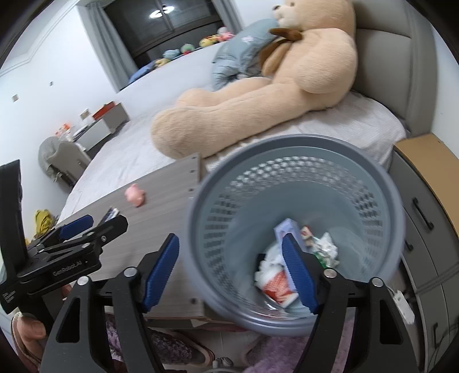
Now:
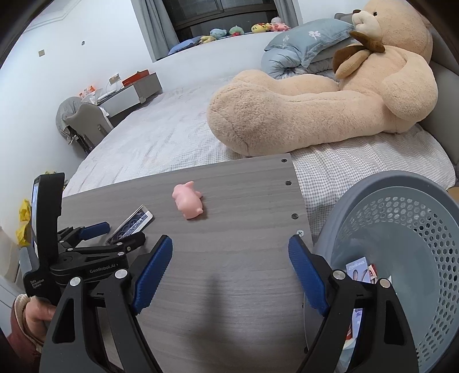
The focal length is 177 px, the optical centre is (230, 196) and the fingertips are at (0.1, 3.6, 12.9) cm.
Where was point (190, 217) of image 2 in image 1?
[136, 204]
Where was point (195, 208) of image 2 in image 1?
[137, 198]
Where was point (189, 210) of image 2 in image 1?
[134, 200]
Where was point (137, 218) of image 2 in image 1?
[109, 214]
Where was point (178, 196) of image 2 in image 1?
[128, 194]
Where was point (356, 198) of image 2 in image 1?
[220, 170]
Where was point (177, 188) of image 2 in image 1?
[128, 190]
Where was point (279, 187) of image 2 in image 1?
[186, 175]
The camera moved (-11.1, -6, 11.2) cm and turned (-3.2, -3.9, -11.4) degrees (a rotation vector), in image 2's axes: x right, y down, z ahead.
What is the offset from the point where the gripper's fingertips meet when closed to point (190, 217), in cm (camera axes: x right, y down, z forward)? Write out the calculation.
Match in image 1: (136, 204)
Lens distortion: significant, but it mostly cancels in the depth
Corrected for the turn = (136, 204) rotated by (3.2, 3.9, 11.4) degrees = (152, 177)
Parallax in y = 177 - 217 = -40 px
Pixels from centre = 177 - 196 = -19 px
Depth = (focal length * move down - pixels from centre * move ahead) / parallax = (177 * (-6) - (-19) * 11.2) / (-40) = (-1062 - (-212.8)) / (-40) = -849.2 / (-40) = 21.2 cm
Right of the camera = (x - centre x) * depth / focal length = (190 - 230) * 21.2 / 177 = -4.8 cm
Down from the camera = (y - centre y) * depth / focal length = (217 - 196) * 21.2 / 177 = 2.5 cm
Offset = (right, down, depth) - fingertips = (-4.8, 2.5, 21.2) - (0.1, 3.6, 12.9) = (-4.9, -1.1, 8.3) cm
Is that point where the fingertips would close? no
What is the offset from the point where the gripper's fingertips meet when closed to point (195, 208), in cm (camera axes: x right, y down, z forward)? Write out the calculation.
Match in image 1: (137, 198)
Lens distortion: too large to triangulate
Depth by eye: about 20.0 cm
Right of the camera = (x - centre x) * depth / focal length = (195 - 230) * 20.0 / 177 = -4.0 cm
Down from the camera = (y - centre y) * depth / focal length = (208 - 196) * 20.0 / 177 = 1.4 cm
Offset = (right, down, depth) - fingertips = (-4.0, 1.4, 20.0) - (0.1, 3.6, 12.9) = (-4.1, -2.2, 7.1) cm
Is that point where the fingertips would close? no
